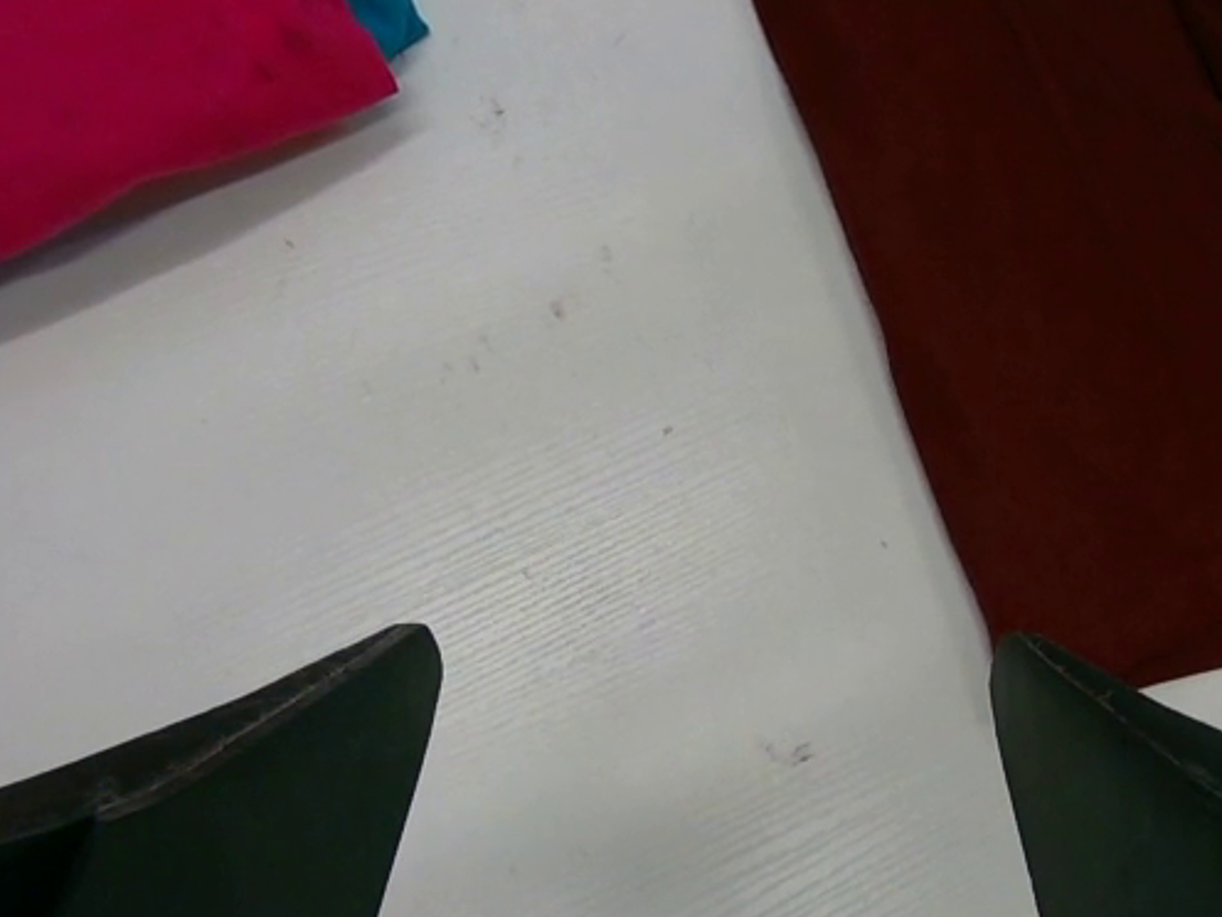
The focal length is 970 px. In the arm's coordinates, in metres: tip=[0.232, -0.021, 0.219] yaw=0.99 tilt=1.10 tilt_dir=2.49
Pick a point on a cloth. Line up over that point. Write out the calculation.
Cloth: pixel (1193, 400)
Going straight down, the gripper lands at: (654, 705)
Error right in the picture ≈ 0.217 m
Error up in the picture ≈ 0.125 m
Picture right, in the arm's axes = (cos(yaw), sin(yaw)) = (cos(0.99), sin(0.99)) = (0.549, 0.836)
Picture up, in the arm's axes = (-sin(yaw), cos(yaw)) = (-0.836, 0.549)
Move = error right × picture right + error up × picture up = 0.217 × (0.549, 0.836) + 0.125 × (-0.836, 0.549) = (0.015, 0.250) m
Goal = tip + move = (0.232, -0.021) + (0.015, 0.250) = (0.247, 0.229) m
Distance to move = √(0.015² + 0.250²) = 0.250 m
Lined up before moving (within 0.02 m)? 0.250 ≥ 0.02, so no
